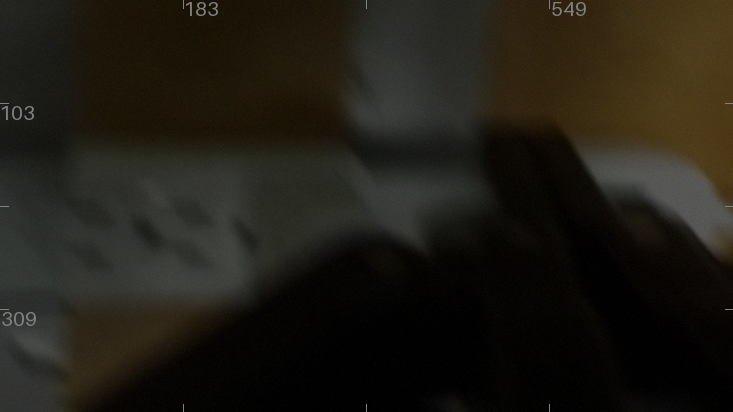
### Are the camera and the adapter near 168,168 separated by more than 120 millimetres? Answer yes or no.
Yes.

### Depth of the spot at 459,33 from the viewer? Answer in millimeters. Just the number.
306

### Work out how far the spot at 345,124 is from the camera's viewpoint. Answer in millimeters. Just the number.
306

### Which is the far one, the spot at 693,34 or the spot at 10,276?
spot at 693,34

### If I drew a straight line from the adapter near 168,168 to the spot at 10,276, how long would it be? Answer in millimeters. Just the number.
54

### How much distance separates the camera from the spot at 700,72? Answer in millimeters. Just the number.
329

